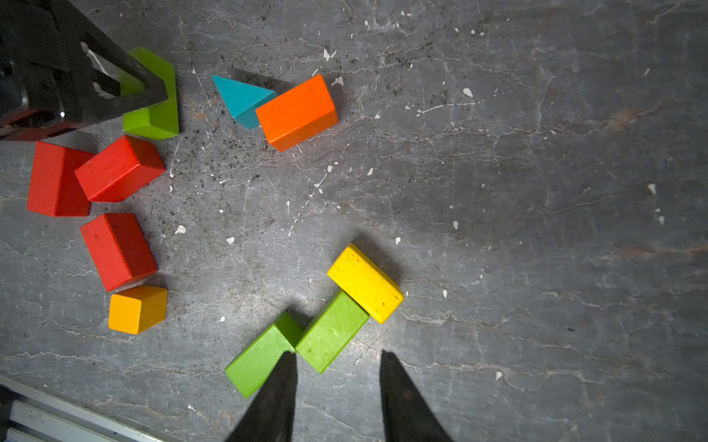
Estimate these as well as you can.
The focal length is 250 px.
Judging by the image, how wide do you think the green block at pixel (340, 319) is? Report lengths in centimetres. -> 3.2 cm
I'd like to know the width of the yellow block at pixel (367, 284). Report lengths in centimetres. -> 3.1 cm
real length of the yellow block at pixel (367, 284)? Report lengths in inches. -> 2.3 in
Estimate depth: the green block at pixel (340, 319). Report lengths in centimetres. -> 19.8 cm
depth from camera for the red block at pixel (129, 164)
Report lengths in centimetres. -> 21.2 cm
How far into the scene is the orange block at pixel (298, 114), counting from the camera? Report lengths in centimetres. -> 19.5 cm
